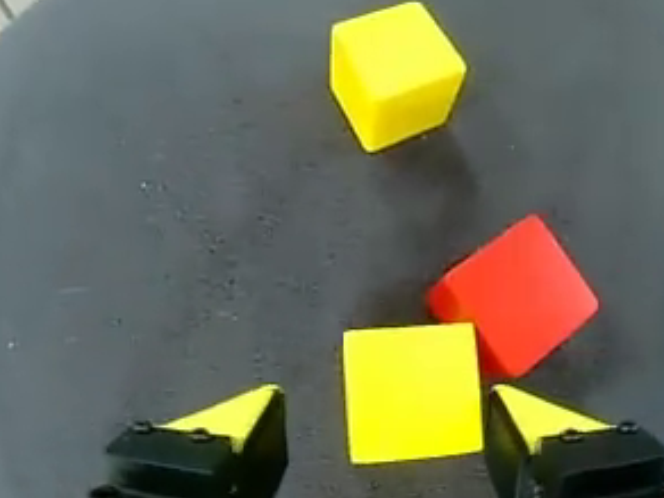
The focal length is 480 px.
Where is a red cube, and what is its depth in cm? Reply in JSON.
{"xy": [515, 294], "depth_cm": 10.8}
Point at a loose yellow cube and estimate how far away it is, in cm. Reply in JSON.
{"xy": [415, 394], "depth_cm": 9.7}
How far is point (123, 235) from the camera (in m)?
0.130
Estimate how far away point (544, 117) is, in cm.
16.1
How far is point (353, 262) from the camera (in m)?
0.136
